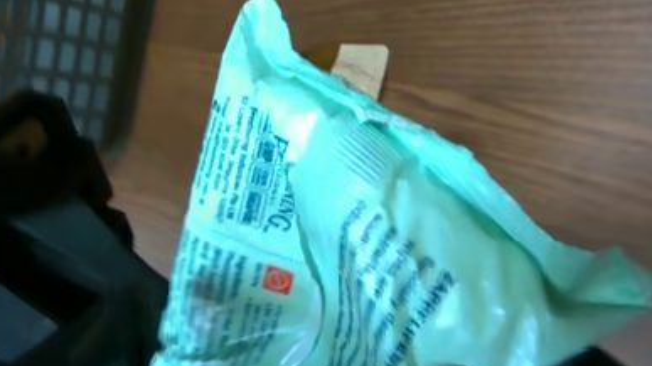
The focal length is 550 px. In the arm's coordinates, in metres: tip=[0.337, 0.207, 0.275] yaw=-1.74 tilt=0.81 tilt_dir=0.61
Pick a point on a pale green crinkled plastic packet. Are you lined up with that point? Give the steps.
Pale green crinkled plastic packet: at (381, 255)
Going straight down, the gripper lands at: (613, 216)
Error right in the image ~ 0.018 m (measured parallel to the ground, though from here the point appears left of the landing spot)
Error up in the image ~ 0.012 m (measured parallel to the ground, though from here the point appears below the landing spot)
Image right, in the arm's axes = (cos(yaw), sin(yaw)) = (cos(-1.74), sin(-1.74)) = (-0.168, -0.986)
Image up, in the arm's axes = (-sin(yaw), cos(yaw)) = (0.986, -0.168)
Move = error right * image right + error up * image up = 0.018 * (-0.168, -0.986) + 0.012 * (0.986, -0.168) = (0.009, -0.020) m
Goal = tip + move = (0.337, 0.207) + (0.009, -0.020) = (0.346, 0.187) m
Length of the move = sqrt(0.009**2 + (-0.020)**2) = 0.022 m
Lined up (within 0.02 m)? 0.022 >= 0.02, so no
